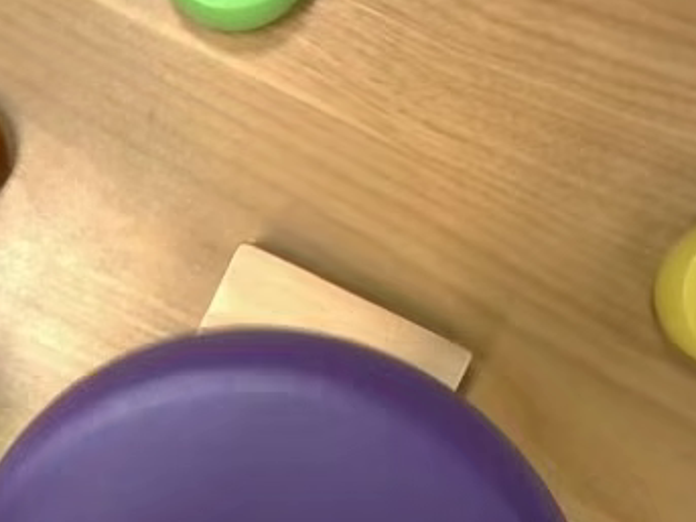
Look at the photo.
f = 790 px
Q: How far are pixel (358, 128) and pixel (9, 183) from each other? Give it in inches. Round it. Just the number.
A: 5
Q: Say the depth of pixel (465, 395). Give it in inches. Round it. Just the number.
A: 11
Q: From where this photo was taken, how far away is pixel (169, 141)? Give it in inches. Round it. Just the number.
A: 11
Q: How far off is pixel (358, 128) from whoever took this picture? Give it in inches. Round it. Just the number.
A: 11
